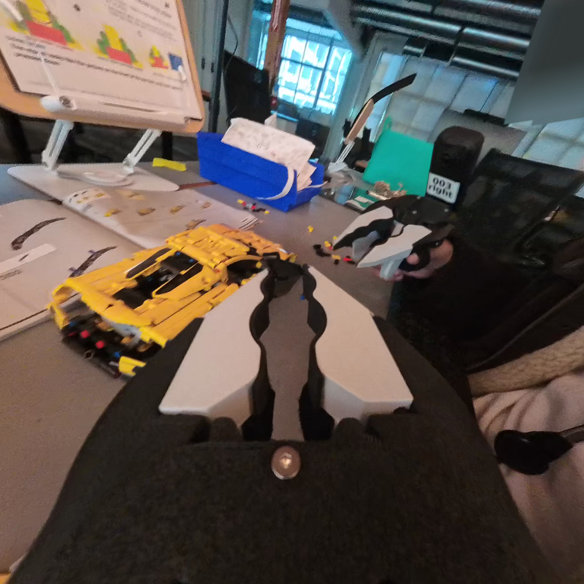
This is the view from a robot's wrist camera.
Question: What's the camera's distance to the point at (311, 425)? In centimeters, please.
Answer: 20.4

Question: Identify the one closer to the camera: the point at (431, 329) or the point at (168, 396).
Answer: point at (168, 396)

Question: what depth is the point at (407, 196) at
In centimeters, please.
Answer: 32.7

